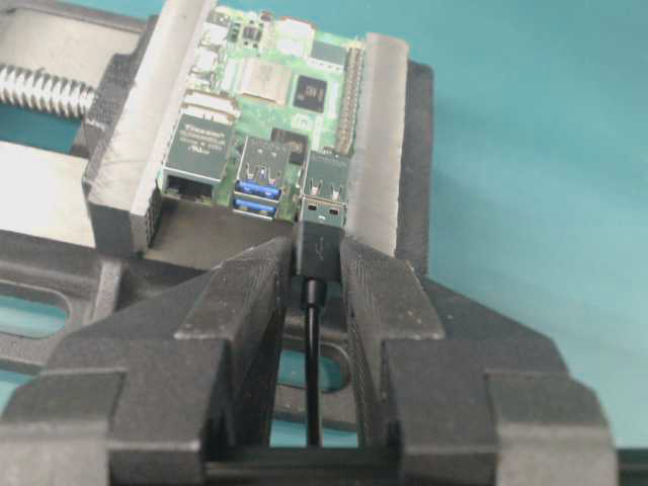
Question: Is the gap between the camera and the USB located at (322, 228) smaller than 0.4 m? Answer yes or no.
Answer: yes

Question: 0.4 m: is the fixed PCB located at (268, 96) farther than that from the camera? Answer yes or no.
Answer: no

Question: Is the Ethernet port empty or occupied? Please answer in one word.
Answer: Empty

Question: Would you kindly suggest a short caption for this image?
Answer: Gripper holding USB plug at circuit board

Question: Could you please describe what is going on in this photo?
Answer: A green circuit board is clamped between the metal jaws of a vise on a teal surface. In the foreground, a dark two-fingered gripper holds a black USB plug with its cable, lined up with one of the board's USB ports.

Question: What depth does the camera see point (543, 188) at?
Answer: approx. 0.289 m

